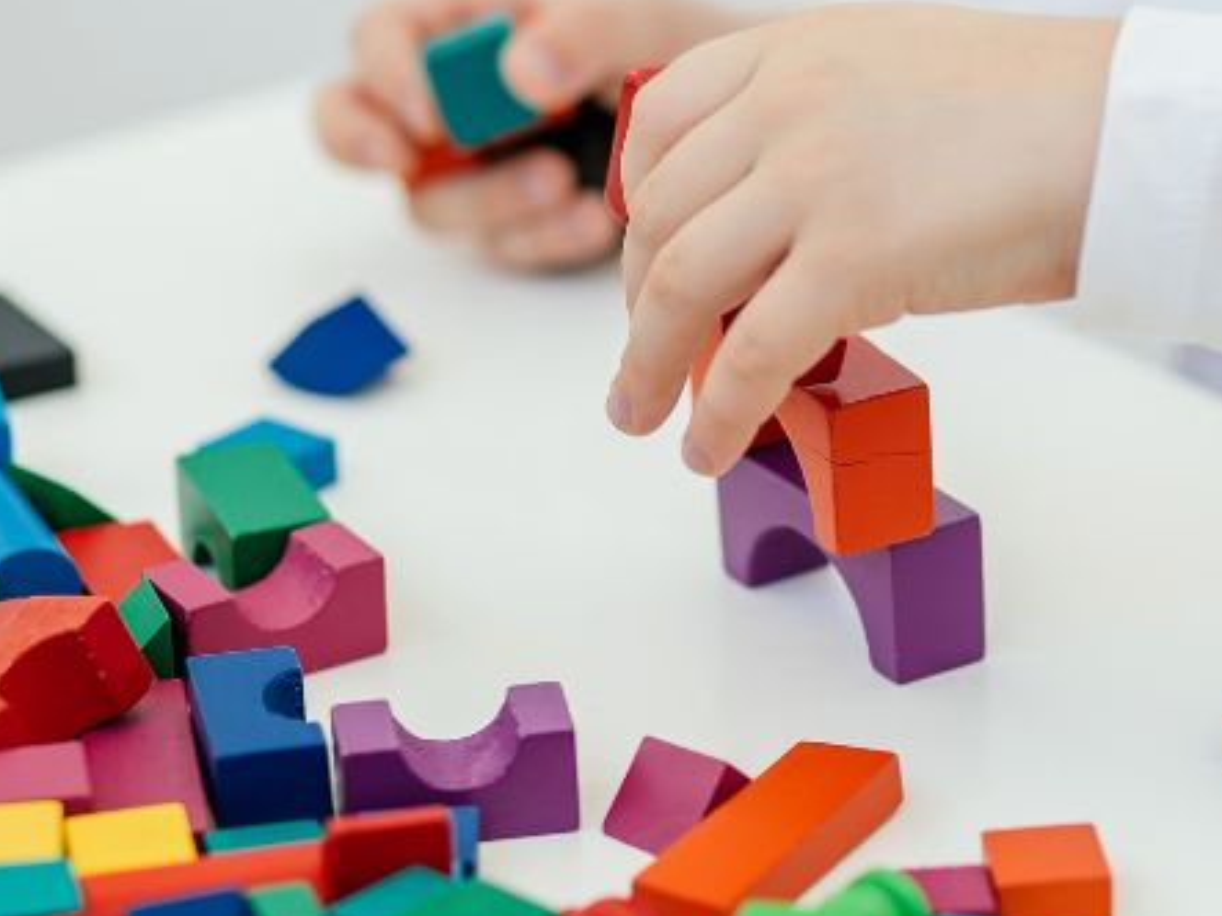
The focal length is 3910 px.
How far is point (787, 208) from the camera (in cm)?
68.7
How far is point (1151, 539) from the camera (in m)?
0.77
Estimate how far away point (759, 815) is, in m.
0.65
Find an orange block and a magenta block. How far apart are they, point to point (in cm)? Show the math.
Orange block: pixel (770, 837), depth ≈ 64.7 cm
Magenta block: pixel (881, 583), depth ≈ 71.0 cm
Offset across the image ≈ 4.5 cm
Depth offset = 71.0 - 64.7 = 6.3 cm
Distance = √(offset across the image² + depth offset²) = √(4.5² + 6.3²) = 7.7 cm
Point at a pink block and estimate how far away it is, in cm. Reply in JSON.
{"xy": [288, 602], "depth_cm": 72.5}
